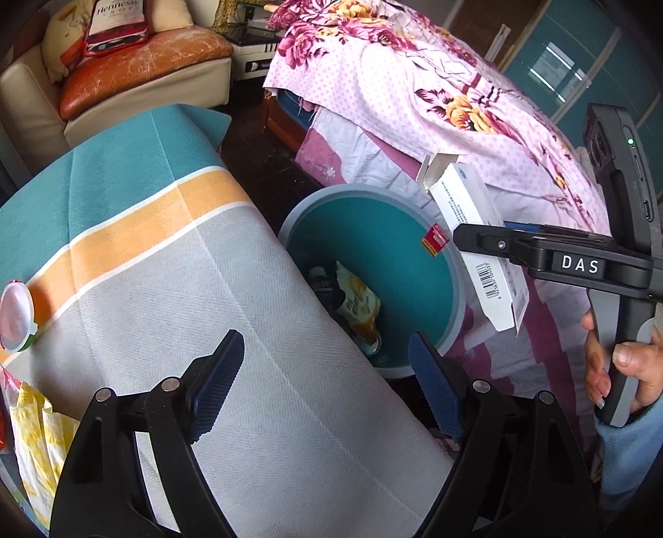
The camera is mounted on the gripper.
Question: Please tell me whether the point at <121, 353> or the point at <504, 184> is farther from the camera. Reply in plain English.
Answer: Depth comparison of the point at <121, 353> and the point at <504, 184>: the farther is the point at <504, 184>.

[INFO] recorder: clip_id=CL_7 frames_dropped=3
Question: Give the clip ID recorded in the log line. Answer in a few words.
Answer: CL_7

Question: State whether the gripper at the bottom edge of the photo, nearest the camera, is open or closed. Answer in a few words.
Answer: It is open.

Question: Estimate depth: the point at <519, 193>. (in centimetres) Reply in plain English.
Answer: The camera is separated from the point at <519, 193> by 27.5 cm.

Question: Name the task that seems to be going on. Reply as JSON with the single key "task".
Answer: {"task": "putting items into a bin"}

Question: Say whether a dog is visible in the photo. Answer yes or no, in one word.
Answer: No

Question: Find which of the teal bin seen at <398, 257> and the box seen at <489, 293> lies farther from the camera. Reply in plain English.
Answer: Of the teal bin seen at <398, 257> and the box seen at <489, 293>, the more remote from the camera is the teal bin.

